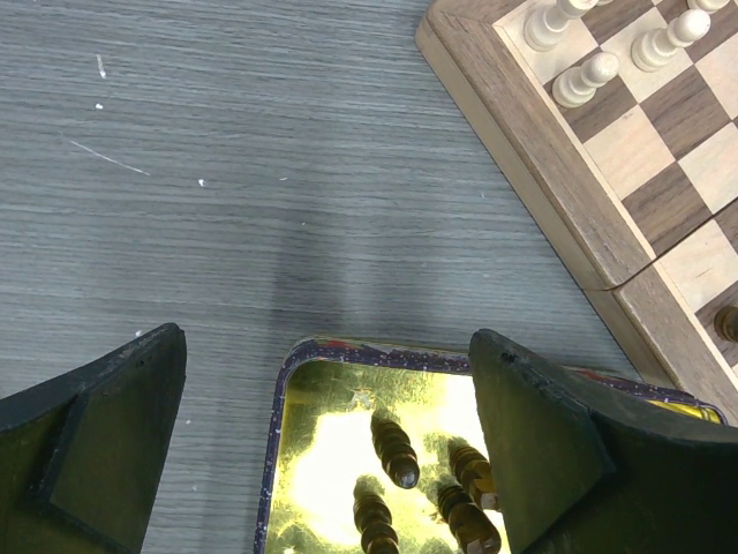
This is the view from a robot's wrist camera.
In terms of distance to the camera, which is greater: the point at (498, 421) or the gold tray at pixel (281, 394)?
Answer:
The gold tray at pixel (281, 394)
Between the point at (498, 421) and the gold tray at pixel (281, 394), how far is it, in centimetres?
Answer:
8.9 cm
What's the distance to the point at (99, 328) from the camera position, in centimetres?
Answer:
21.0 cm
